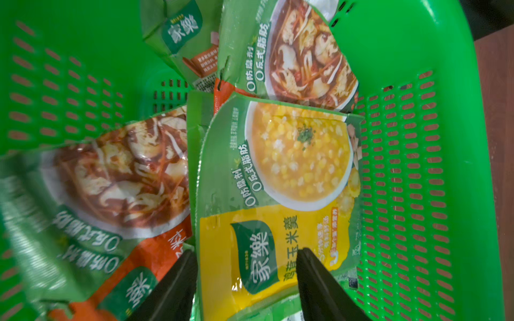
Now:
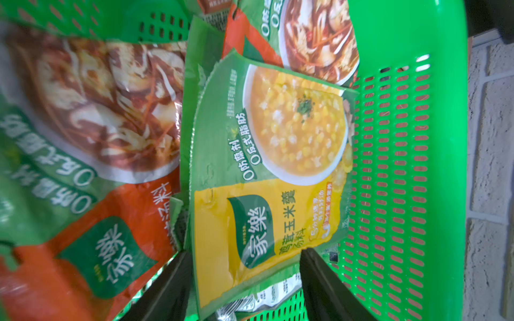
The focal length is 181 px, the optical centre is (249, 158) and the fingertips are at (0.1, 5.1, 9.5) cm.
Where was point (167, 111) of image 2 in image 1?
[177, 167]
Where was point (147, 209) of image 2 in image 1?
[166, 255]
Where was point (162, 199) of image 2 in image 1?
[178, 245]
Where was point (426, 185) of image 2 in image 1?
[445, 200]
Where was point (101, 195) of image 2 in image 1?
[127, 253]
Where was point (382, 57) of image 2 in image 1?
[381, 77]
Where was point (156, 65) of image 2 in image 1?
[165, 132]
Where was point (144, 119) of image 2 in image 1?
[159, 178]
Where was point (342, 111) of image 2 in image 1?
[346, 136]
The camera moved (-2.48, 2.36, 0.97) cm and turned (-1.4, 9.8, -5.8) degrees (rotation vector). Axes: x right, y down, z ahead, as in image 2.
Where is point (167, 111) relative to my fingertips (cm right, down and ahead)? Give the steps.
Same point in image 1: (177, 167)
Lens distortion: small, but non-square pixels can throw off triangulation
Depth ~ 10.4 cm
Right of the camera ~ -4.7 cm
Down from the camera ~ -2.5 cm
Offset = (right, down, depth) - fingertips = (-4.7, -2.5, 10.4) - (0.1, 5.1, 9.5) = (-4.8, -7.6, 0.9) cm
Between the fingers? no
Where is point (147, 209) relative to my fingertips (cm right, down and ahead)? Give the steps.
Same point in image 1: (166, 255)
Lens distortion: small, but non-square pixels can throw off triangulation
Depth ~ 9.5 cm
Right of the camera ~ -5.3 cm
Down from the camera ~ 2.5 cm
Offset = (right, down, depth) - fingertips = (-5.3, 2.5, 9.5) - (0.1, 5.1, 9.5) = (-5.4, -2.6, 0.0) cm
Between the fingers? no
